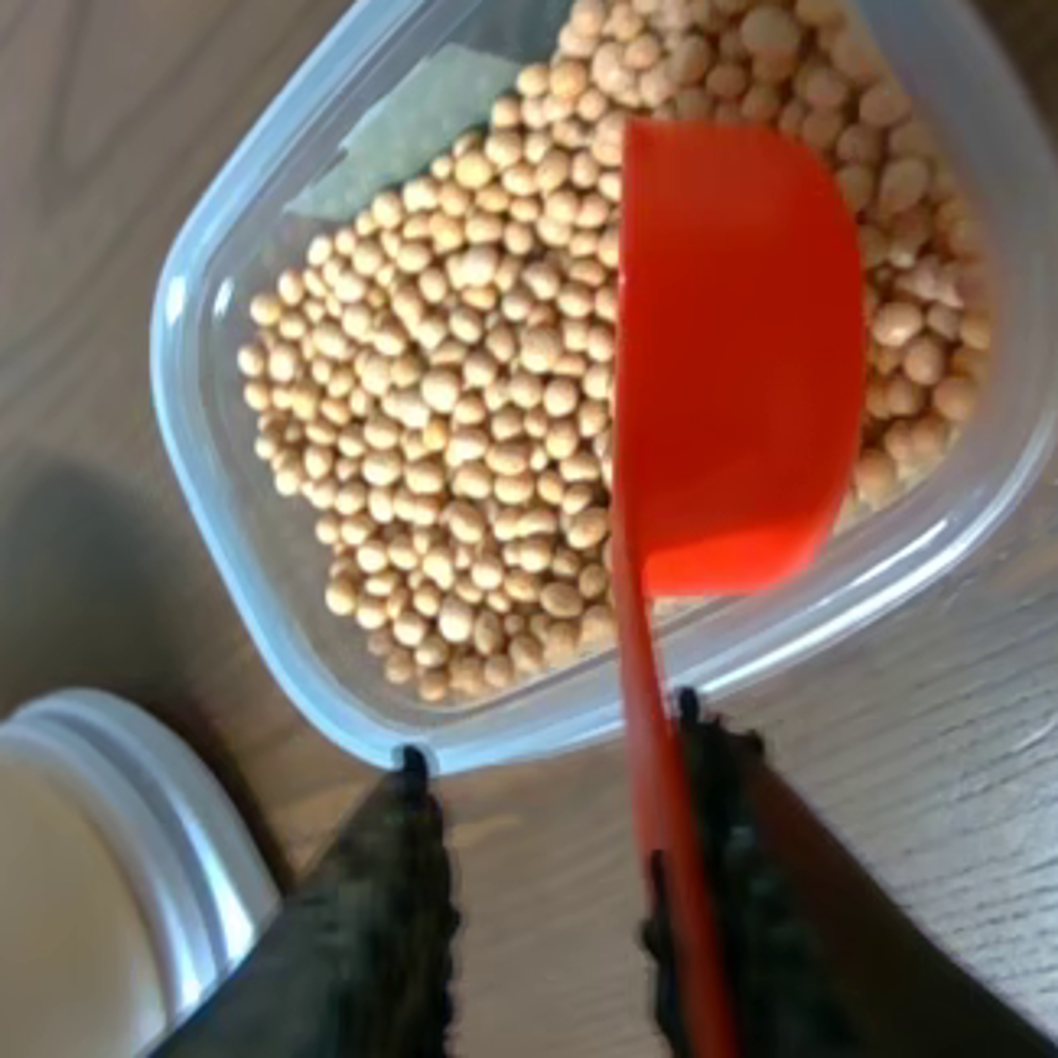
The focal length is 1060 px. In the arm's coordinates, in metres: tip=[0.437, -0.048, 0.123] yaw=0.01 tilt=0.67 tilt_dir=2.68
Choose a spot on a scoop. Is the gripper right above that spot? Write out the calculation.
Scoop: pixel (737, 402)
Where the gripper would land: (811, 659)
Offset right in the picture ≈ 0.000 m
Offset up in the picture ≈ 0.038 m
Picture right, in the arm's axes = (cos(yaw), sin(yaw)) = (cos(0.01), sin(0.01)) = (1.000, 0.010)
Picture up, in the arm's axes = (-sin(yaw), cos(yaw)) = (-0.010, 1.000)
Move = offset right · picture right + offset up · picture up = 0.000 · (1.000, 0.010) + 0.038 · (-0.010, 1.000) = (0.000, 0.038) m
Goal = tip + move = (0.437, -0.048) + (0.000, 0.038) = (0.437, -0.010) m
Length of the move = √(0.000² + 0.038²) = 0.038 m
Lined up (within 0.02 m)? 0.038 ≥ 0.02, so no
